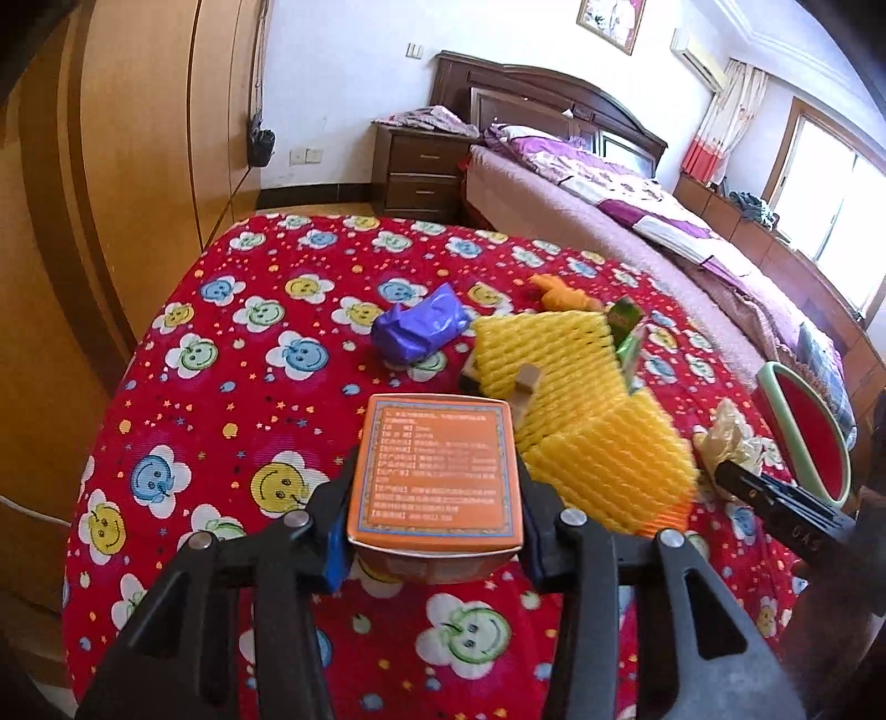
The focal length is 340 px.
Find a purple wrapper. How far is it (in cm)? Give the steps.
Position in the image: (421, 329)
Opposite edges: (409, 307), (439, 350)
Size in the image = sqrt((439 - 409)**2 + (350 - 307)**2) = 52 px
Physical size ~ 3.2 cm
Distance = focal length * physical size / size in the image = 340 * 3.2 / 52 = 20.9 cm
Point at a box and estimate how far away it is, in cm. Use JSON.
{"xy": [437, 471], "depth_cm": 8.1}
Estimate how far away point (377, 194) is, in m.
1.595
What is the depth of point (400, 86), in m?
1.334
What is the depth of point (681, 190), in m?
2.364
